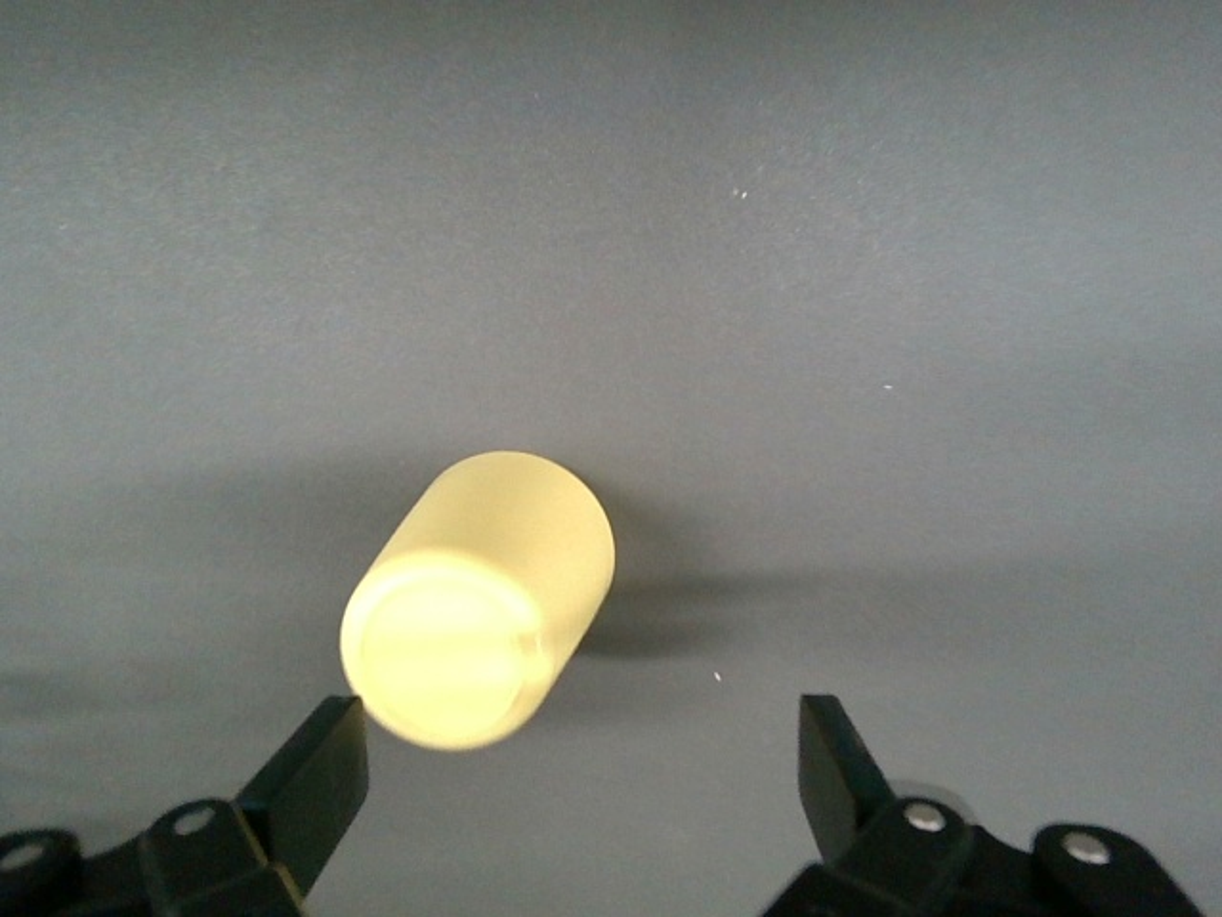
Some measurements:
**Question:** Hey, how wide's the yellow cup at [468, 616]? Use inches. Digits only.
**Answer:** 2.3

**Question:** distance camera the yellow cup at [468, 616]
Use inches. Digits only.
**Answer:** 7.3

